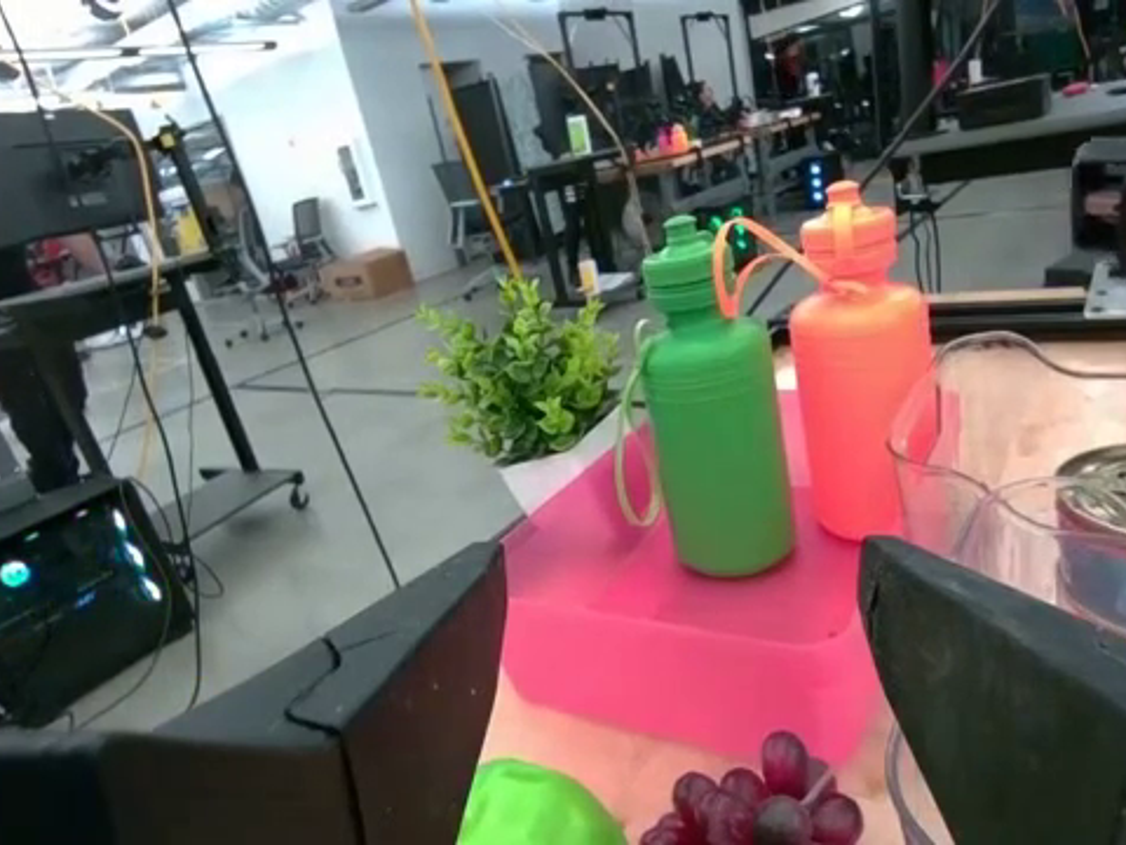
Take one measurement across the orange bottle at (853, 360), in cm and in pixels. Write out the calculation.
True span ≈ 7.0 cm
Opposite edges: (797, 366), (932, 352)
Span in pixels = √((932 - 797)² + (366 - 352)²) = 136 px
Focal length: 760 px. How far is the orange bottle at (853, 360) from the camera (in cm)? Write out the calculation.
Distance from the camera = focal length × true span / span in pixels = 760 × 7.0 / 136 = 39.1 cm
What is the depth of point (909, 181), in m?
1.163
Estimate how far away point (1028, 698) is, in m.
0.069
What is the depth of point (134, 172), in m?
2.444
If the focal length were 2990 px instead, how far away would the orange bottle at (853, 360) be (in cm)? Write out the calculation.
Distance from the camera = focal length × true span / span in pixels = 2990 × 7.0 / 136 = 153.9 cm
